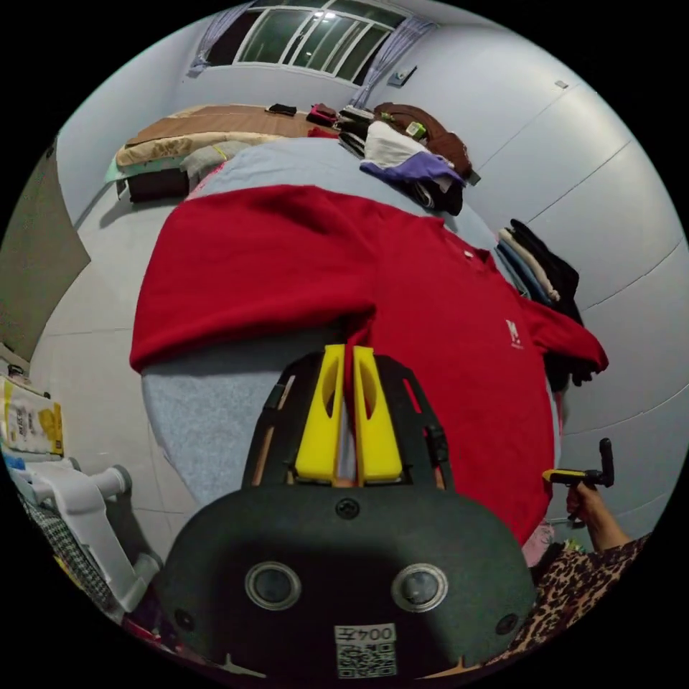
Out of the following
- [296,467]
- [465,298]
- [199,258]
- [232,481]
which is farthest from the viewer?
[465,298]

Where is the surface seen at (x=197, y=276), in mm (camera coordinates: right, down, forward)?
(-128, -63, 137)

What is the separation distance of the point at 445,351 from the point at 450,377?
0.111 feet

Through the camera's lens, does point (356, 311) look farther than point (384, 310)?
No

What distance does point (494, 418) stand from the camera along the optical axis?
242 millimetres

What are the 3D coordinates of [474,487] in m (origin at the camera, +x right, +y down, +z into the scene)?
(0.157, 0.169, 0.186)

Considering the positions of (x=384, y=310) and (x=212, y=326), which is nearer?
(x=212, y=326)

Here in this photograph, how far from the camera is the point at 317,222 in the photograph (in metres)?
0.20

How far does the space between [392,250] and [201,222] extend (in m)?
0.24

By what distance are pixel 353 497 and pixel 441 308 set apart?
26.9 centimetres

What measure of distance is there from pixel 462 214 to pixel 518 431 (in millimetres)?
728

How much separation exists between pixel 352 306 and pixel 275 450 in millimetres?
117

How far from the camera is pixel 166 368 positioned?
11.3cm

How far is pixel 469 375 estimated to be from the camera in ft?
0.80

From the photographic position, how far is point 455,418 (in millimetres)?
207

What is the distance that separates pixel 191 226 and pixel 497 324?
1.658 feet

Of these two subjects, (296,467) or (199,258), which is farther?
(199,258)

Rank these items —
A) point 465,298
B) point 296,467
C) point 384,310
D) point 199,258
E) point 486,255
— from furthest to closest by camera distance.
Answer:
point 486,255 > point 465,298 > point 384,310 > point 199,258 > point 296,467

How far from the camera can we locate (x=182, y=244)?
0.448 feet

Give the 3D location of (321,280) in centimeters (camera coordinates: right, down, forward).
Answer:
(-2.6, -6.9, 18.9)

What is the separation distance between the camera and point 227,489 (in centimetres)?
10.6

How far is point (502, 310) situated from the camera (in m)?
0.38

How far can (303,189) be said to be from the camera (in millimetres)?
186
